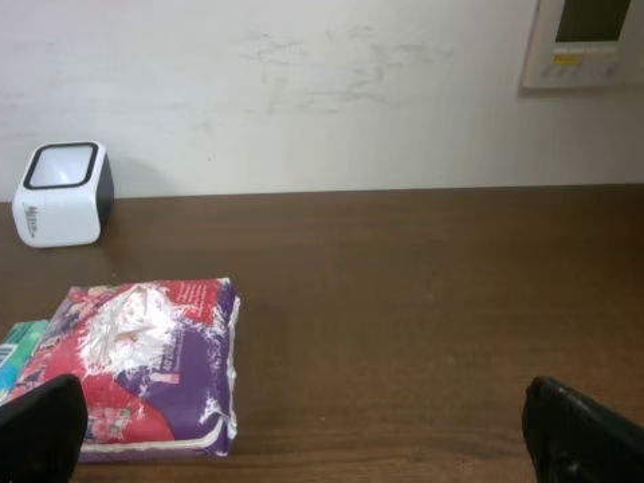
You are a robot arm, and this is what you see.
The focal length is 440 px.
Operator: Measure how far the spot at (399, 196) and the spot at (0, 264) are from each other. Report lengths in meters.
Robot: approx 0.496 meters
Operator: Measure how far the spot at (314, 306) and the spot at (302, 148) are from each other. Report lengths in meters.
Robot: approx 0.277 meters
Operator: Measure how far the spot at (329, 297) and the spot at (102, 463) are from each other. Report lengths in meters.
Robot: approx 0.226 meters
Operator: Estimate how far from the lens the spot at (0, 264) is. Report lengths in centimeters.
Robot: 45.1 centimeters.
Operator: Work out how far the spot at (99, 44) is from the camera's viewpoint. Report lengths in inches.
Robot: The depth is 20.1 inches.
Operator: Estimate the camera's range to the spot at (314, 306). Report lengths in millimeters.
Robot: It's roughly 400 millimeters from the lens.
